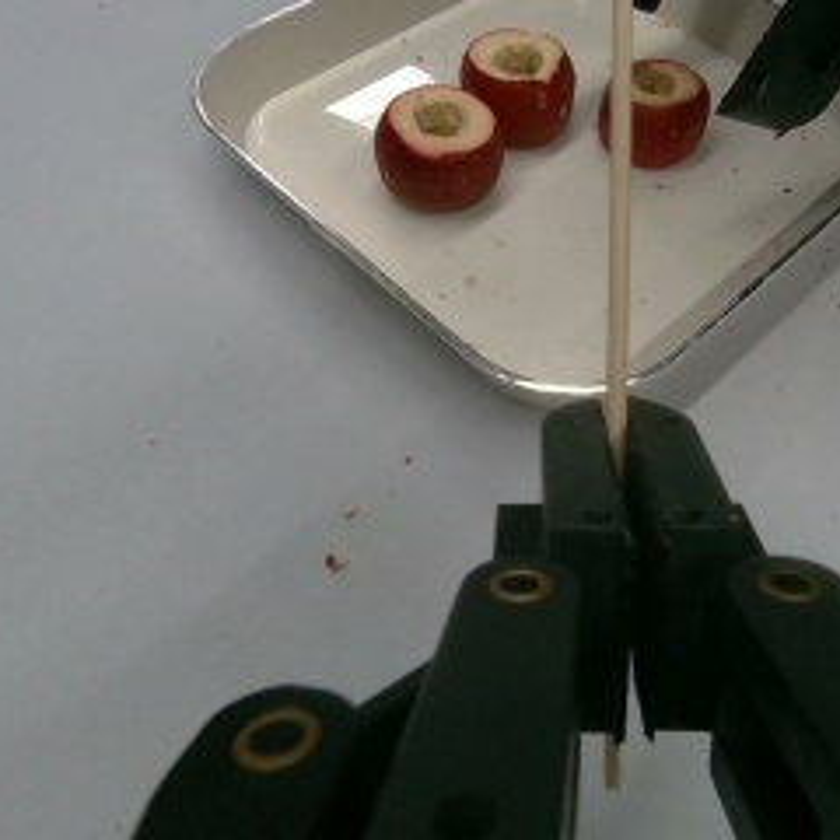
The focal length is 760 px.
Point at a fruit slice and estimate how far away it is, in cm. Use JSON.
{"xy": [435, 134], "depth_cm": 19.0}
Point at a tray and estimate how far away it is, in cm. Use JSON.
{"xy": [491, 271], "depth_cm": 18.3}
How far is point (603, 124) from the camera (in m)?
0.21
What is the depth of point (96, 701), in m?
0.13
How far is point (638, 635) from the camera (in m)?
0.08
